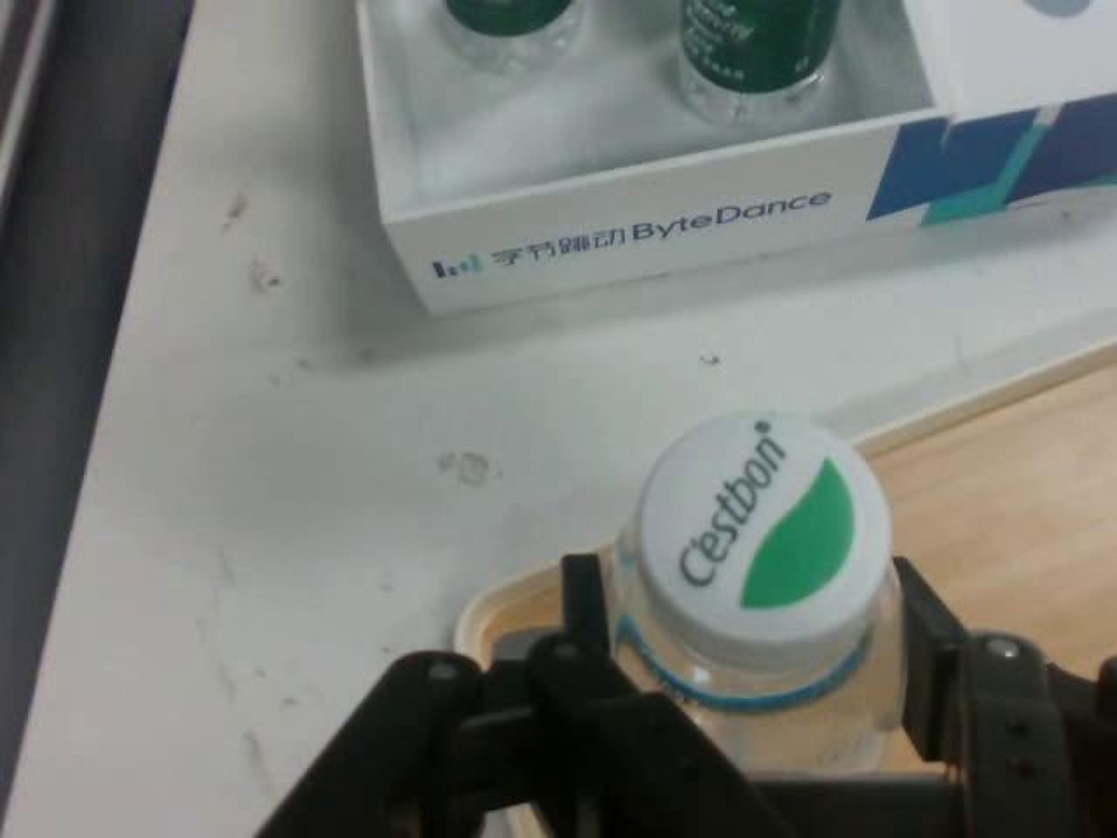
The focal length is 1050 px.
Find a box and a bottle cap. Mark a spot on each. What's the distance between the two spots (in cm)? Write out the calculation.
Box: pixel (466, 161), depth ≈ 46.1 cm
Bottle cap: pixel (761, 522), depth ≈ 14.3 cm
Difference across the image ≈ 14.3 cm
Depth difference = 46.1 - 14.3 = 31.8 cm
Straight-line distance = √(difference across the image² + depth difference²) = √(14.3² + 31.8²) = 34.9 cm
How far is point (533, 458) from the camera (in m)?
0.419
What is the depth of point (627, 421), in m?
0.420
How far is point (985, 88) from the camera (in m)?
0.361
